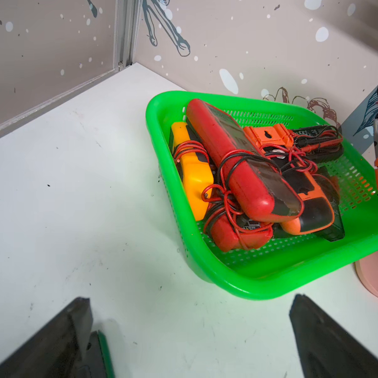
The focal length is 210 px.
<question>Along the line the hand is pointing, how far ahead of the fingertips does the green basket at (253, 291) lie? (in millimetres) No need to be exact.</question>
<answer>Around 50 mm</answer>
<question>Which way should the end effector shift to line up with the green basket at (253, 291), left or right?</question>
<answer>Right</answer>
